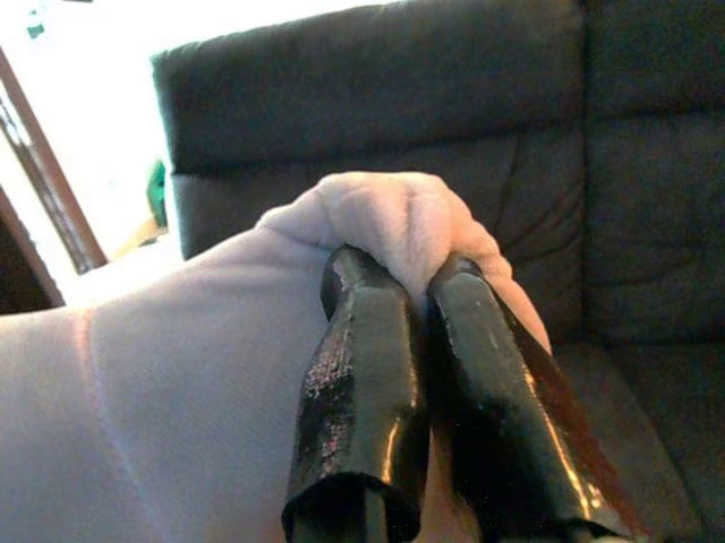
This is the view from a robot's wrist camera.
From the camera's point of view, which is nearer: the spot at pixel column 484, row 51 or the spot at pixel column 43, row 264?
the spot at pixel column 484, row 51
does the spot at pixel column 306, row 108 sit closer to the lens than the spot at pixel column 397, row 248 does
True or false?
false
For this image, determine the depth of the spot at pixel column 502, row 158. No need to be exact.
65 cm
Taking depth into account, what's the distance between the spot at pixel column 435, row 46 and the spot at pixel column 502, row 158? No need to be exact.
18 cm
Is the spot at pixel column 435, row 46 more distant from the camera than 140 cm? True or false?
false
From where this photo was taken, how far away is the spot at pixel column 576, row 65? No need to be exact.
60 cm
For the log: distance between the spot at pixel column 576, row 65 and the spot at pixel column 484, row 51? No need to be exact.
12 cm
